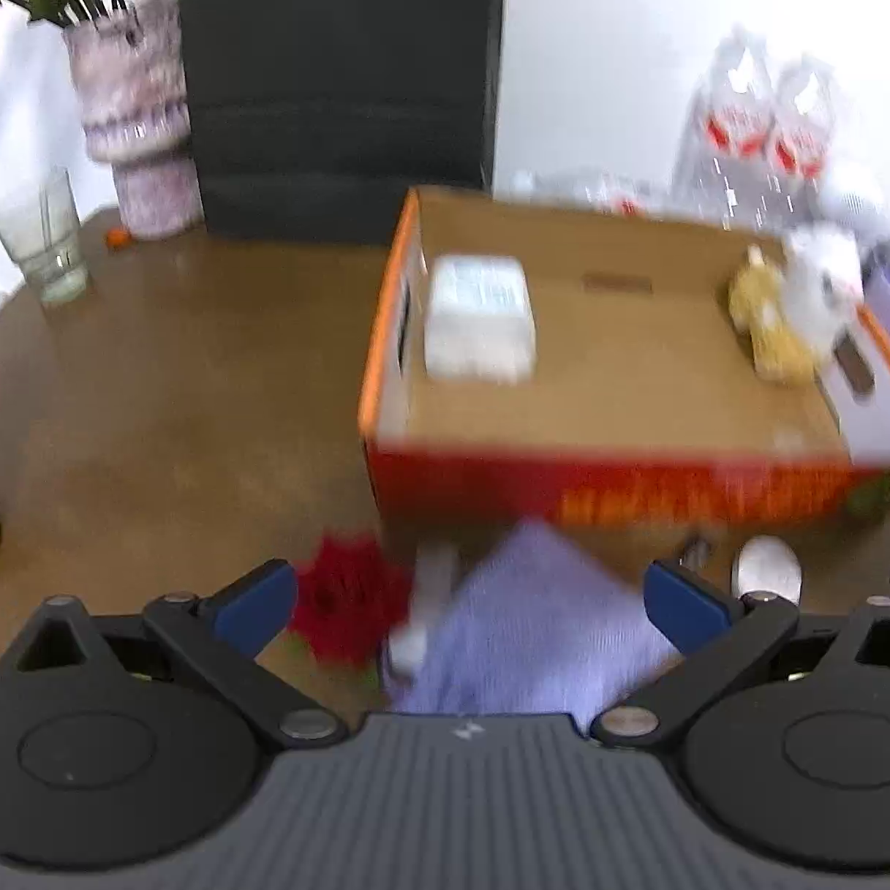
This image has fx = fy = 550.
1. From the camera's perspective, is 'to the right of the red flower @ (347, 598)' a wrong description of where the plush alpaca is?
no
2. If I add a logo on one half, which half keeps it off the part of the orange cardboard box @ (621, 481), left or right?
left
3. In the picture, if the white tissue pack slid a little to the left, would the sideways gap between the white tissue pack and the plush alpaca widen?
yes
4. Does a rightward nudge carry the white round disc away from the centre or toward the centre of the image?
away from the centre
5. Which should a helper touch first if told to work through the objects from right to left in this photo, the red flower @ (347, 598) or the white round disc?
the white round disc
